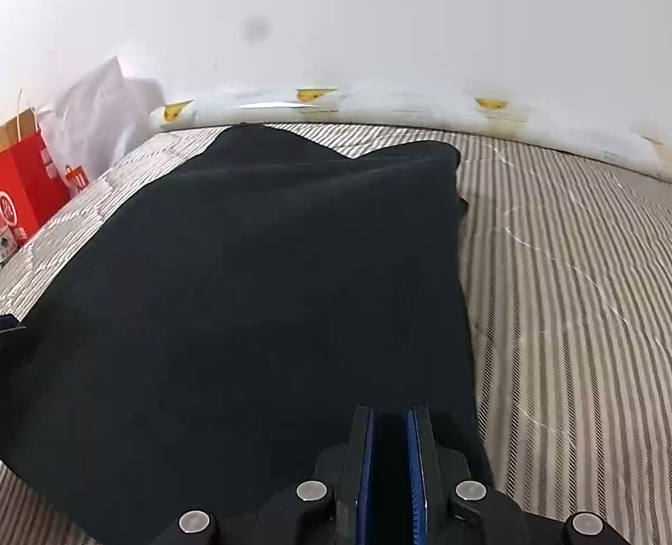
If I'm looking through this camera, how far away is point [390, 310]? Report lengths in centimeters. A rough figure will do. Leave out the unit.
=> 18
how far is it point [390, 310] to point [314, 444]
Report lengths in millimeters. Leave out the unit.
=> 74
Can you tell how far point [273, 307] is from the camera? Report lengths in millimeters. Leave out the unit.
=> 181
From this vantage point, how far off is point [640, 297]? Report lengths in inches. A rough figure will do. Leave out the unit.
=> 9
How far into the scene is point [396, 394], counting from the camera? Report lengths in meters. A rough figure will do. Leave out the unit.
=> 0.15
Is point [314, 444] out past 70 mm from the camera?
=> yes
